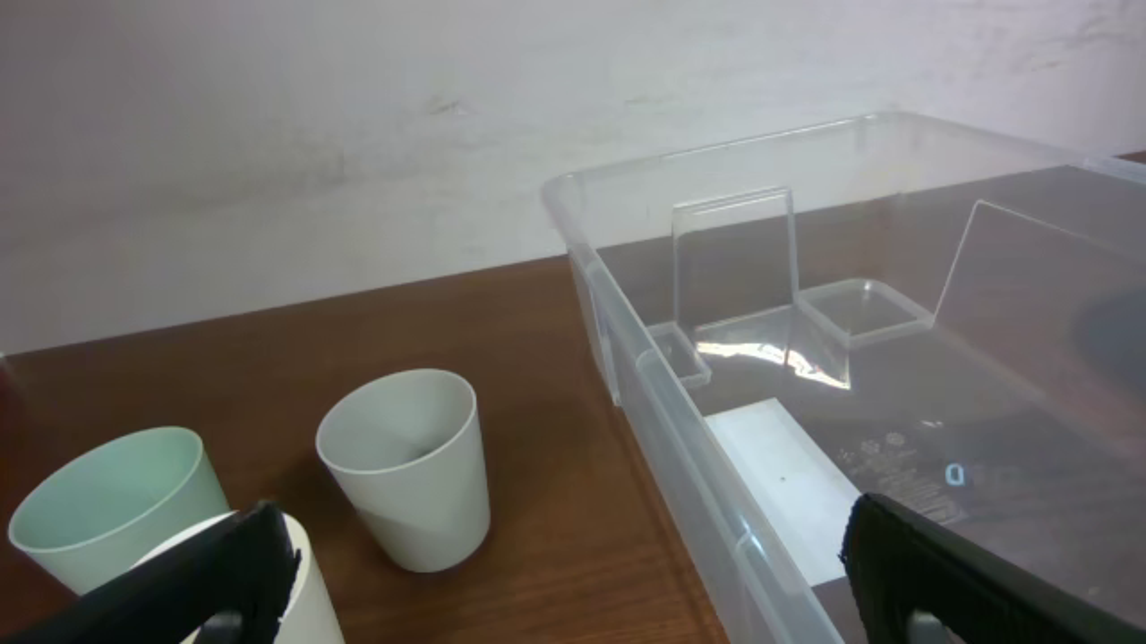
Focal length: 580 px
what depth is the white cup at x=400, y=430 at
About 13 inches from the camera.
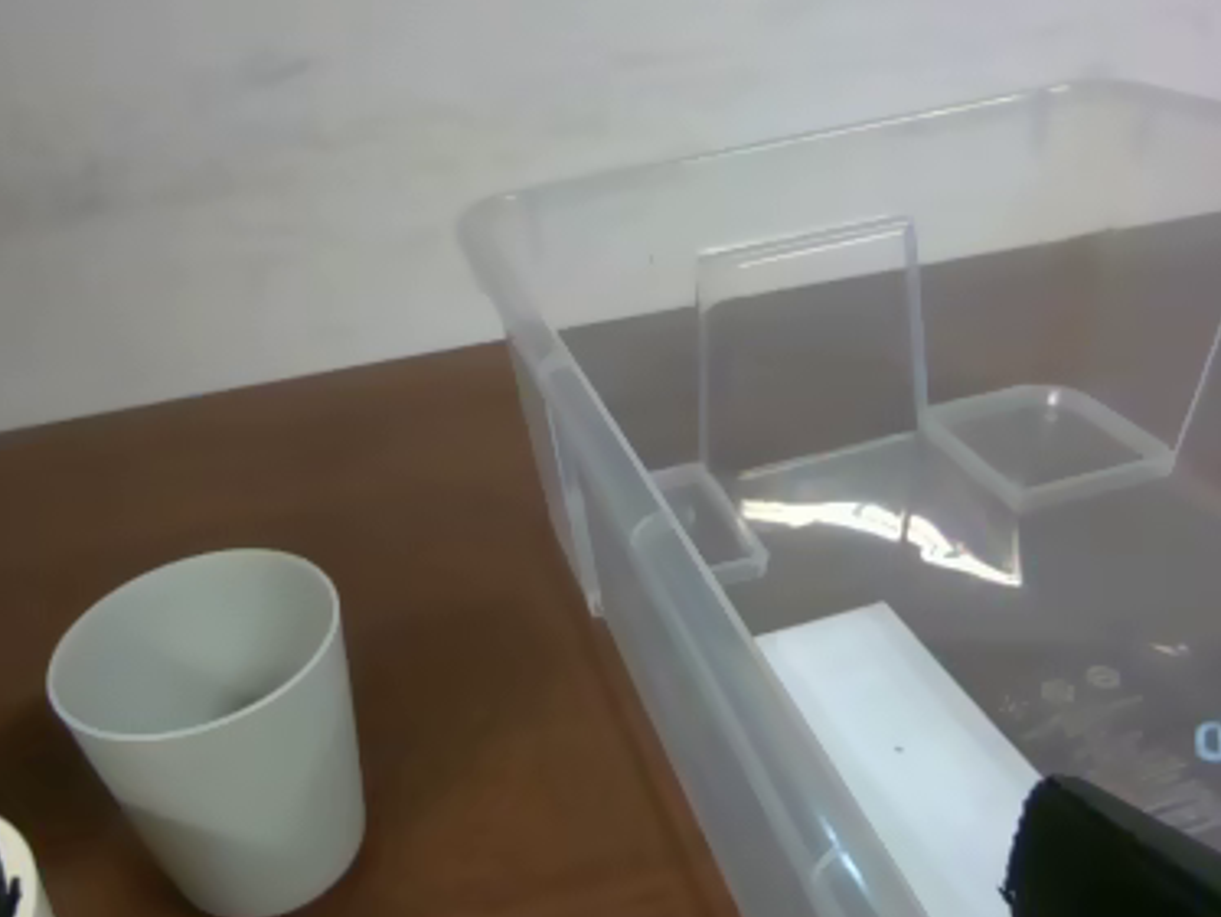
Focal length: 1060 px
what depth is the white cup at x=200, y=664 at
About 13 inches from the camera.
